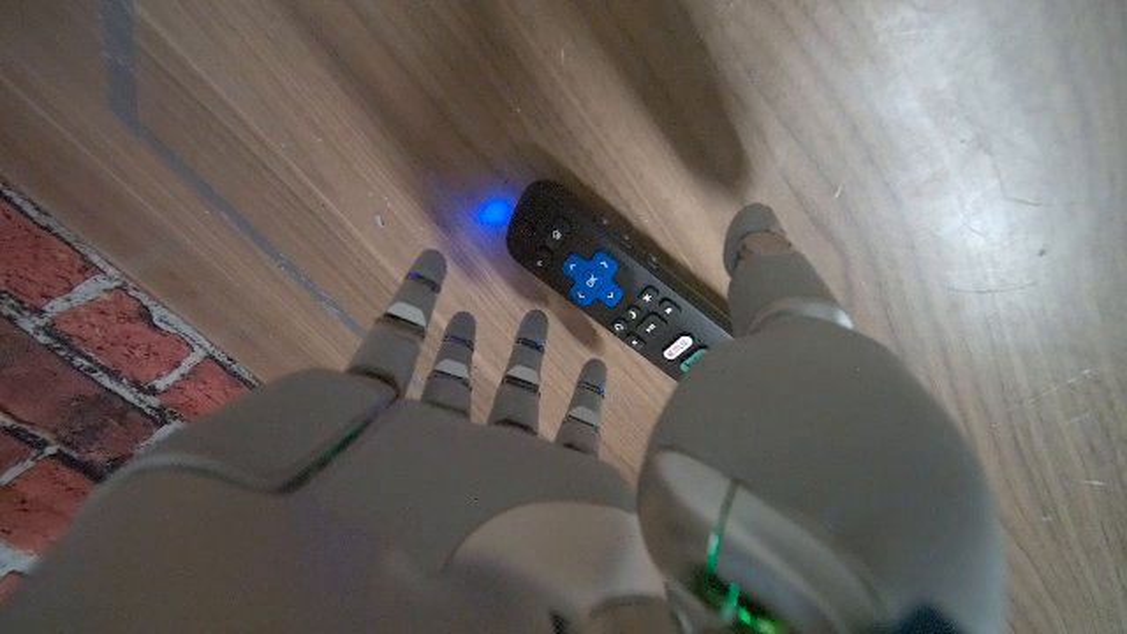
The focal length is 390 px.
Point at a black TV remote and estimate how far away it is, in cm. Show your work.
Position in the image: (585, 258)
Endpoints: (589, 314), (640, 246)
Apparent size = √((640 - 589)² + (314 - 246)²) = 85 px
Physical size ≈ 3.7 cm
Distance from the camera = focal length × physical size / apparent size = 390 × 3.7 / 85 = 17.0 cm
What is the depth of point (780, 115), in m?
0.127
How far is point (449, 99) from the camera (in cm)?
16.3
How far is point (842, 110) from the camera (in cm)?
12.0
